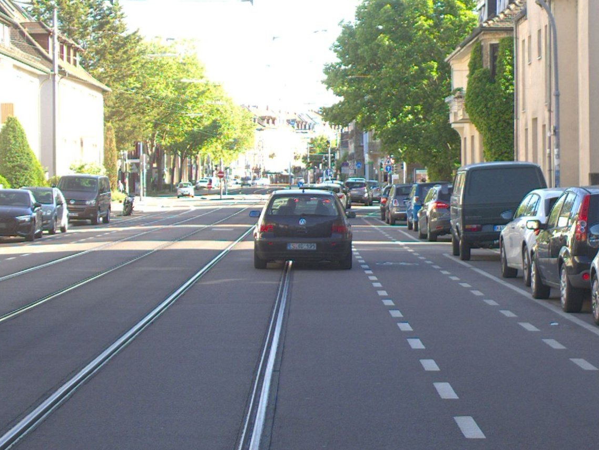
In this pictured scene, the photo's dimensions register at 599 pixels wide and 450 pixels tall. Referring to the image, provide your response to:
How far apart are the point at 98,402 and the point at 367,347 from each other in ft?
14.8

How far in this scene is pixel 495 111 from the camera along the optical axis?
6423 centimetres

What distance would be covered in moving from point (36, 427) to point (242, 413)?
55.7 inches

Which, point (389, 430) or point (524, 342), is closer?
point (389, 430)

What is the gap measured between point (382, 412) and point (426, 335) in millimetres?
5786

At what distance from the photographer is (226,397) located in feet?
41.6

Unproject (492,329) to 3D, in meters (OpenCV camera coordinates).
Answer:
(1.97, 1.07, 18.49)

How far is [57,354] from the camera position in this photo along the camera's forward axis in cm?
1586

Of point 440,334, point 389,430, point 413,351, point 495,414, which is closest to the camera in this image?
point 389,430

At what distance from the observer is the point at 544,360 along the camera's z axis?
1542 centimetres

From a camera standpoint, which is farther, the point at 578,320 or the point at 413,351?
the point at 578,320

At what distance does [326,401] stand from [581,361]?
12.0ft

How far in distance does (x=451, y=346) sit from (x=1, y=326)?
4931 mm

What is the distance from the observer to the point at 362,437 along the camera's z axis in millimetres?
10936

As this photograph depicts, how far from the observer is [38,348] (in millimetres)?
16169

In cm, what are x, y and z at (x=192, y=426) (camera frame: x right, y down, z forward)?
(-66, 123, 1117)

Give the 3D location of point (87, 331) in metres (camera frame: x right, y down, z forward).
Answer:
(-2.12, 1.06, 18.14)

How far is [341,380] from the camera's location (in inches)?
544

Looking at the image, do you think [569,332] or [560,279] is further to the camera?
[560,279]

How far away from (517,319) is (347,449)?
9941 millimetres

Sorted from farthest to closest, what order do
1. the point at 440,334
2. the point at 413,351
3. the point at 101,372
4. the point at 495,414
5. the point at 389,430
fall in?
the point at 440,334 → the point at 413,351 → the point at 101,372 → the point at 495,414 → the point at 389,430

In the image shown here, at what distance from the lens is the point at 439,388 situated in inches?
526

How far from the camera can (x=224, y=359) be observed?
15.3 m
